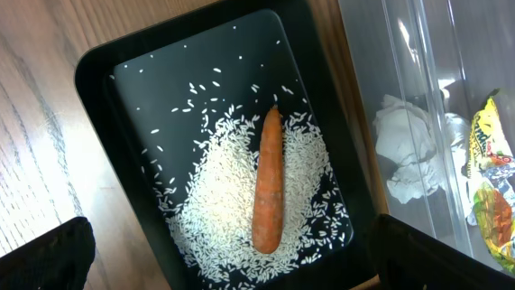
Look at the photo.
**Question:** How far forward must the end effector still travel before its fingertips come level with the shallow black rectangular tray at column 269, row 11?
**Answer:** 210 millimeters.

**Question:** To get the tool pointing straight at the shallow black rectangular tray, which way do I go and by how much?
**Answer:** Right by 37 millimeters / up by 51 millimeters.

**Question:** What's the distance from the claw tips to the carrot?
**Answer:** 166 millimeters.

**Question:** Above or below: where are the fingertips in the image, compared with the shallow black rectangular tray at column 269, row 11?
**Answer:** Below.

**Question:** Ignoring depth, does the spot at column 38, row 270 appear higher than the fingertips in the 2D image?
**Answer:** No.

